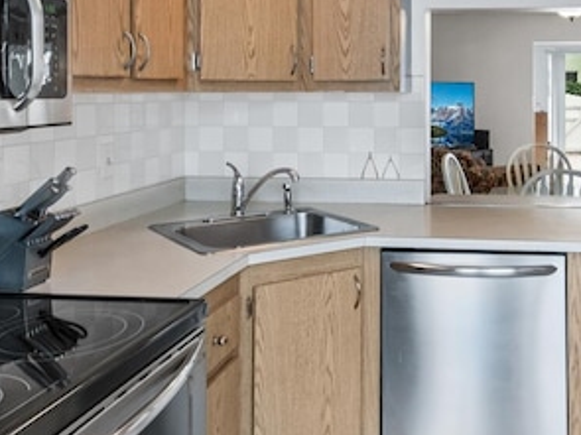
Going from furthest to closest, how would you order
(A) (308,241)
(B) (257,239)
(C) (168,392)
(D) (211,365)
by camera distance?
(B) (257,239)
(A) (308,241)
(D) (211,365)
(C) (168,392)

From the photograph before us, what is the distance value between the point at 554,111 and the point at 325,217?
1.01 meters

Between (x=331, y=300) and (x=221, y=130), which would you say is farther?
(x=221, y=130)

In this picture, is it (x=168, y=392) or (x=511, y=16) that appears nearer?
(x=168, y=392)

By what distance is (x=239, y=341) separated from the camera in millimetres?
2445

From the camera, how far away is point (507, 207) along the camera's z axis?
3297 mm

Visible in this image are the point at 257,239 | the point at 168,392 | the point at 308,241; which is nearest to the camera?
the point at 168,392

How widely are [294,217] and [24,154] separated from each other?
104 centimetres

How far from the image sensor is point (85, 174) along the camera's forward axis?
2.82 metres

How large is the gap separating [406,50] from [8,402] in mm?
2363

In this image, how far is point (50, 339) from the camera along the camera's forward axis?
164 cm

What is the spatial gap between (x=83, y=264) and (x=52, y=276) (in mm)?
160

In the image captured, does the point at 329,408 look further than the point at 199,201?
No

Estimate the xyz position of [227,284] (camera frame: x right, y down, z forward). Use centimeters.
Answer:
(-17, 18, 232)

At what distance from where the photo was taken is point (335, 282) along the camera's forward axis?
104 inches

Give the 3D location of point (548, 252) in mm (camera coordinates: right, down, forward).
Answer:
(797, 110, 2587)

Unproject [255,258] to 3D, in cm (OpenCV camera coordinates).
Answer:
(-10, 11, 244)

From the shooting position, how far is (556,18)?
10.5ft

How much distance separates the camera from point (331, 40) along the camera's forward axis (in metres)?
2.99

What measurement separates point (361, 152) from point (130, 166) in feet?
2.96

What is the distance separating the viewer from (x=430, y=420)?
2.72 m

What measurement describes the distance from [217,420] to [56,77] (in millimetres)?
969

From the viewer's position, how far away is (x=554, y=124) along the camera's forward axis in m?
3.26
